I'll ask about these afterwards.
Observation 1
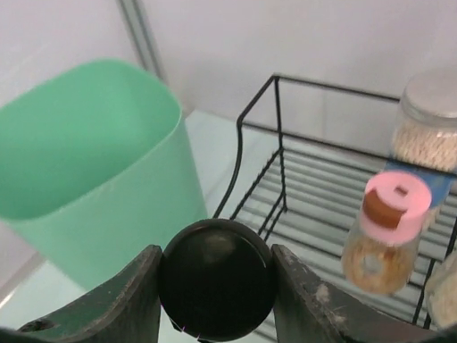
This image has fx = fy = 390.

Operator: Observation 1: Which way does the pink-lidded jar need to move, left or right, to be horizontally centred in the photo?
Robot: Left
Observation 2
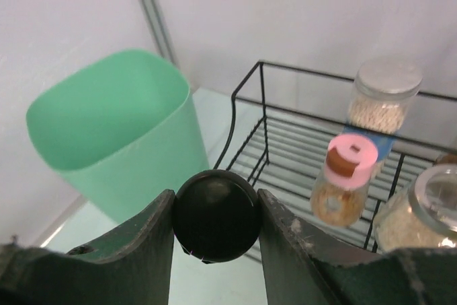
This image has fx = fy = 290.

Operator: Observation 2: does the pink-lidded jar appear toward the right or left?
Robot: Right
